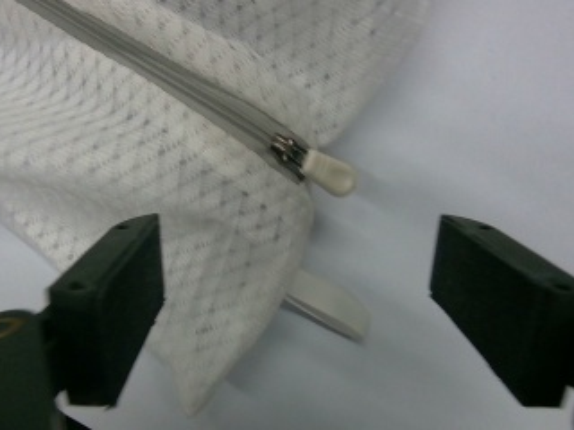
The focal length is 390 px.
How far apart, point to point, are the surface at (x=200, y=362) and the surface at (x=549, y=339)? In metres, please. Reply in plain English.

Straight-line distance, the surface at (x=200, y=362) to the surface at (x=549, y=339): 0.104 m.

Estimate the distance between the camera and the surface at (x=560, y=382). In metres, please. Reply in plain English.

The surface at (x=560, y=382) sits 0.070 m from the camera.

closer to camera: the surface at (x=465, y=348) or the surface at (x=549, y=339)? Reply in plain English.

Measured from the camera, the closer of the surface at (x=465, y=348) and the surface at (x=549, y=339) is the surface at (x=549, y=339).

